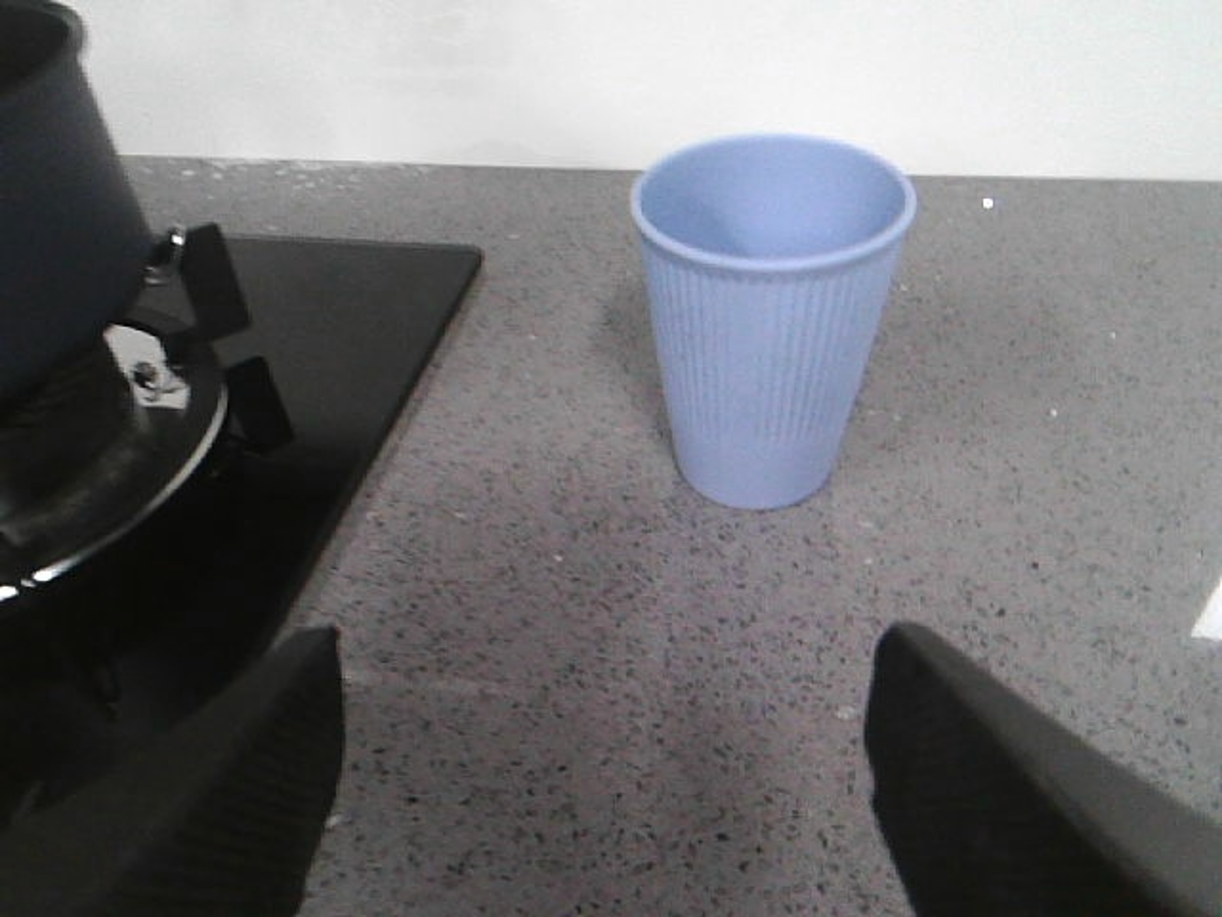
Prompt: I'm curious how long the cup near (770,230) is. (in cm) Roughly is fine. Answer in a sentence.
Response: The longest visible dimension of the cup near (770,230) is 12cm.

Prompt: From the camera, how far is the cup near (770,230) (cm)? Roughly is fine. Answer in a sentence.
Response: The cup near (770,230) has a depth from the camera of 32cm.

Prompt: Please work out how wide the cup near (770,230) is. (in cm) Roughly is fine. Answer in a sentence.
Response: The true width of the cup near (770,230) is 7cm.

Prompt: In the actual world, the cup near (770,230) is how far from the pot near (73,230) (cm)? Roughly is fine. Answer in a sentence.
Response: distance from the cup near (770,230) to the pot near (73,230) is roughly 22cm

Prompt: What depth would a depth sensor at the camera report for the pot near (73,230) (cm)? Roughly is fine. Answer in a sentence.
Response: The camera sees the pot near (73,230) at a depth of 29cm.

